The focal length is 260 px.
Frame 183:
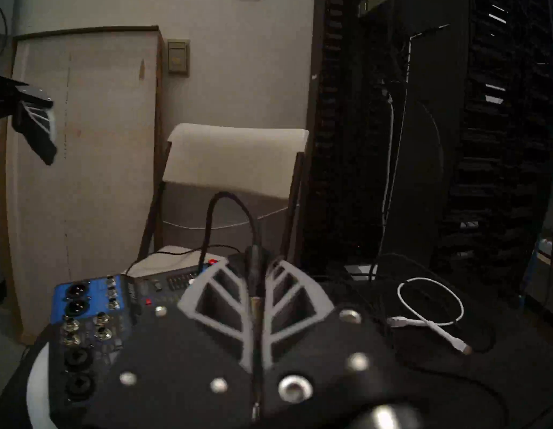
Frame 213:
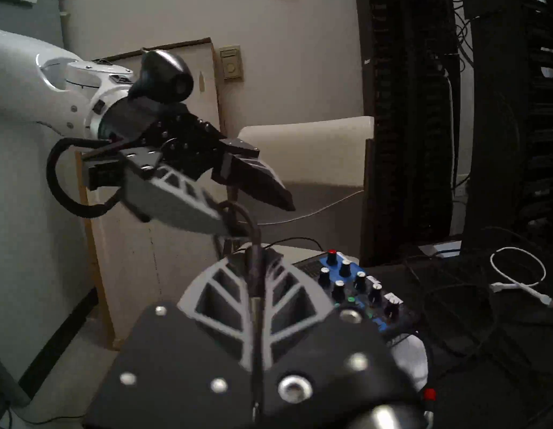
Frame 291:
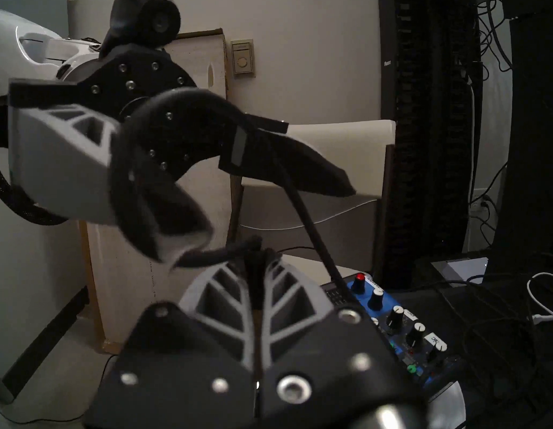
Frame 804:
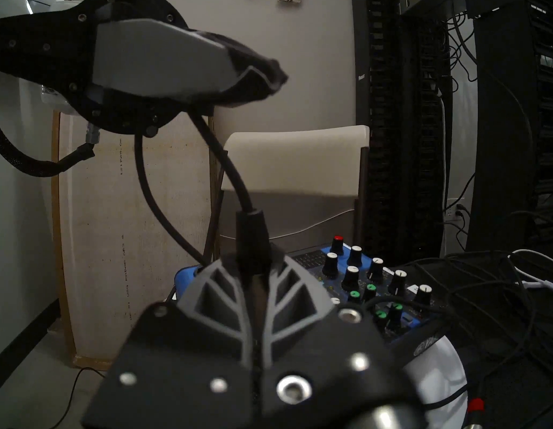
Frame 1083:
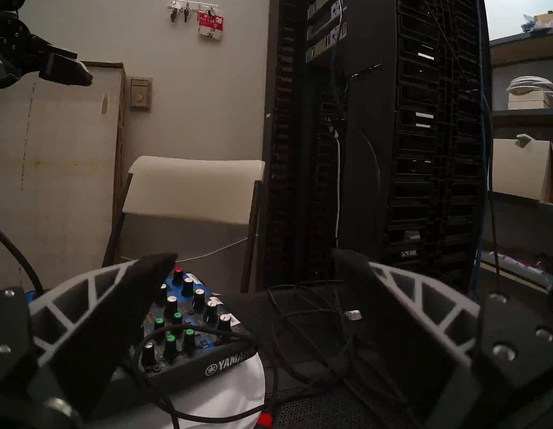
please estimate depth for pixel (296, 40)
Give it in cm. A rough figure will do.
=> 99 centimeters
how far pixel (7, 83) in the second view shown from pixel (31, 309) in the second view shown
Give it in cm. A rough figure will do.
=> 113 centimeters
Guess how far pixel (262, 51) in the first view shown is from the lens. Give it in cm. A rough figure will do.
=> 95 centimeters
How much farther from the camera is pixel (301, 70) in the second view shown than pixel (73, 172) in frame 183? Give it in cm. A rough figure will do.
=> 18 centimeters
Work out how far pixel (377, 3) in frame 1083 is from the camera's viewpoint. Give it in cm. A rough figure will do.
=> 42 centimeters
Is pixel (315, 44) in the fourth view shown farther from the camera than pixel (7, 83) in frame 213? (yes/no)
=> Yes
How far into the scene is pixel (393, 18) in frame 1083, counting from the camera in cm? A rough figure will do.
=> 40 centimeters
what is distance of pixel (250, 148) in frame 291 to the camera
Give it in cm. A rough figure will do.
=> 15 centimeters
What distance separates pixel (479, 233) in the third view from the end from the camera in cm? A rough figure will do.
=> 115 centimeters
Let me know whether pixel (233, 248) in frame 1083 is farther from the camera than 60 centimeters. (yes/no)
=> Yes
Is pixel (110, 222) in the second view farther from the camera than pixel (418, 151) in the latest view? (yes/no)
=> Yes
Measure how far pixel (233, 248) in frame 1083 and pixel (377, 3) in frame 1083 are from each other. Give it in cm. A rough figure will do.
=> 105 centimeters
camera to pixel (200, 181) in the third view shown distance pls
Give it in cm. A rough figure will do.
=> 92 centimeters
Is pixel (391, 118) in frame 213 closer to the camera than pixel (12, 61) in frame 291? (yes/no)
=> No
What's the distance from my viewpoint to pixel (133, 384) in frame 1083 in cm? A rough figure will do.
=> 17 centimeters
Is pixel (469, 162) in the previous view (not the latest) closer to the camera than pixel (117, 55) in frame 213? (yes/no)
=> No
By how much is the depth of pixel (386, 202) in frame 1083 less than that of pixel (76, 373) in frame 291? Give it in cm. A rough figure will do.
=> 41 centimeters
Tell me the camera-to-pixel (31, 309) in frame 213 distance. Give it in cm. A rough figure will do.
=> 87 centimeters
